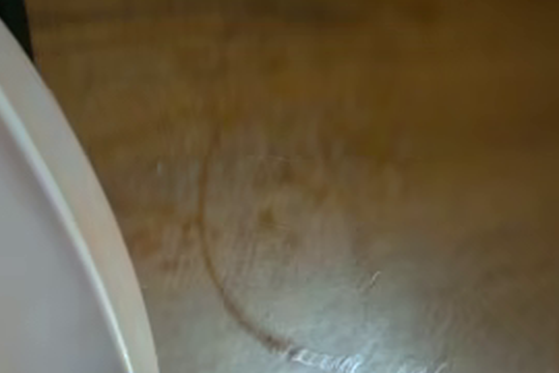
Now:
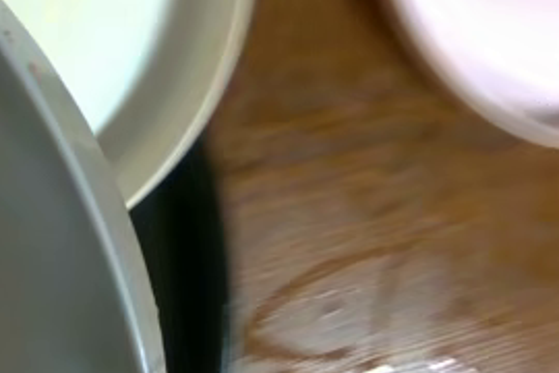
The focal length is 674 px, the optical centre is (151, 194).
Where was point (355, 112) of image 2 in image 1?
out of view
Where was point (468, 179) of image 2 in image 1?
[300, 55]
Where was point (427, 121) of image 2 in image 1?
out of view
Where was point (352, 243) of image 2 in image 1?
[179, 105]
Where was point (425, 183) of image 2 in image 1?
[255, 55]
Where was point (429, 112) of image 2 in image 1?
out of view
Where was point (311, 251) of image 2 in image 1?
[137, 109]
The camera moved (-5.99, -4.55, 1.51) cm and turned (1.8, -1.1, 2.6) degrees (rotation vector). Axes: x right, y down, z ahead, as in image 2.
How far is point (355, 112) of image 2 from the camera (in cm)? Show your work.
Match in image 1: out of view, so can't triangulate
Depth ≈ 25.0 cm
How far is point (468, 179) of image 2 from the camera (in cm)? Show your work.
Match in image 1: (300, 55)
Lens distortion: small
With the camera's turn undone = (300, 55) rotated by (-1.8, 1.1, -2.6) degrees = (307, 70)
Shift in x = 307 - 468 = -161 px
Pixels from centre = 307 - 151 = 156 px
Depth = (focal length * move right - pixels from centre * move ahead) / shift = (674 * (-5.99) - 156 * 1.51) / (-161) = (-4037.26 - 235.56) / (-161) = -4272.82 / (-161) = 26.5 cm
